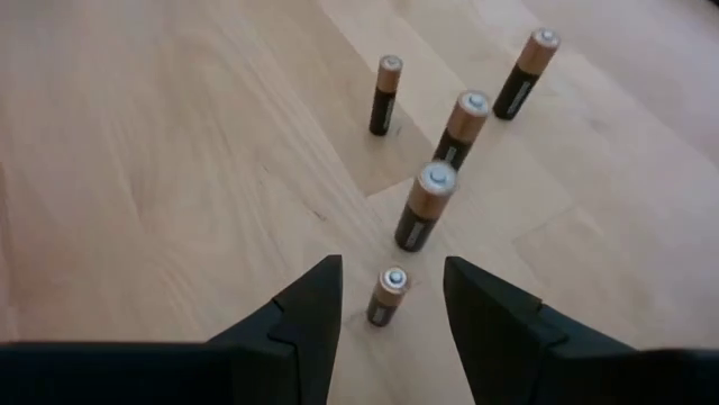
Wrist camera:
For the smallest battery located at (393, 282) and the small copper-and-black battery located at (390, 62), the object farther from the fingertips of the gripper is the small copper-and-black battery.
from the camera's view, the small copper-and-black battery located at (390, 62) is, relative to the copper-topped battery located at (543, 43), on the left.
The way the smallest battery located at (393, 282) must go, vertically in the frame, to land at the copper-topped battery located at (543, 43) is up.
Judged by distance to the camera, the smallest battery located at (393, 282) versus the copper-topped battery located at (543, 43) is closer.
